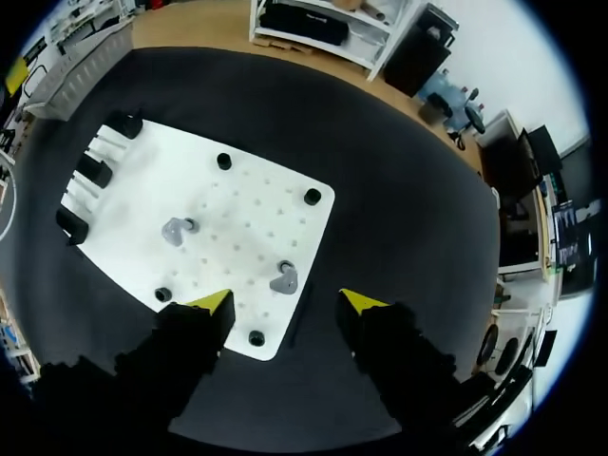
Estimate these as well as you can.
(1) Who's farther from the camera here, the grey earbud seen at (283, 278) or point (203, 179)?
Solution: point (203, 179)
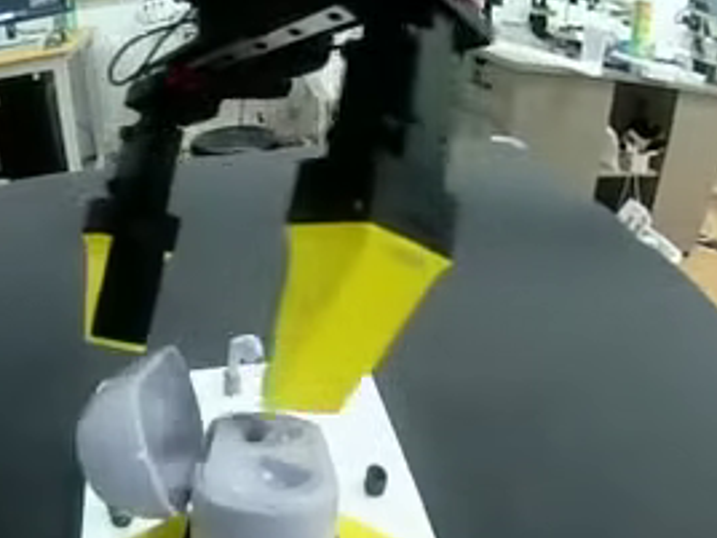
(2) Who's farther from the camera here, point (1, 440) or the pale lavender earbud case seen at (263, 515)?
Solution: point (1, 440)
